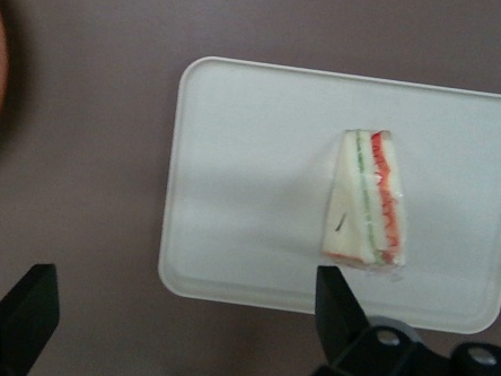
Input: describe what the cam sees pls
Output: A wrapped sandwich wedge sits on a white tray on a brownish-grey surface, with black gripper fingers at the bottom edge and part of an orange-brown object at the left.
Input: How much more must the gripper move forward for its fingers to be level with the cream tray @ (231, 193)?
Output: Roughly 309 millimeters.
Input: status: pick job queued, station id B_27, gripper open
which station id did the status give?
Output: B_27
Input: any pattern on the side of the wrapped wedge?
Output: Yes, it has green and red stripes between white layers.
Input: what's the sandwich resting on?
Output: a white tray
